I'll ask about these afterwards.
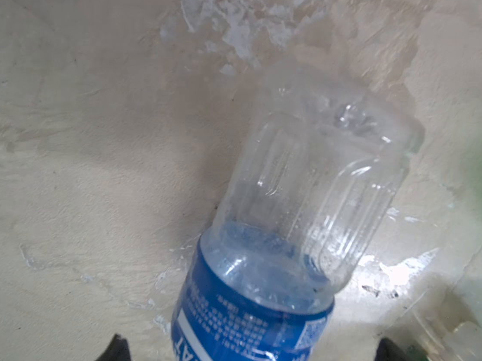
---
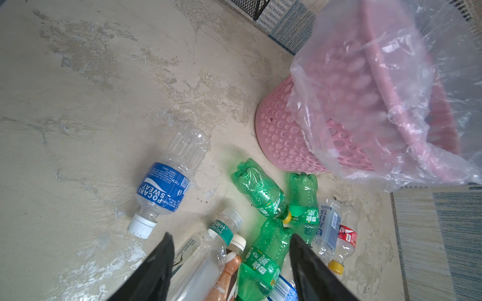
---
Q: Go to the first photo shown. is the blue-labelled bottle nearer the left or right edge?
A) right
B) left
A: A)
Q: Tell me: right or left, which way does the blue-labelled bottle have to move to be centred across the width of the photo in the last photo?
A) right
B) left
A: A)
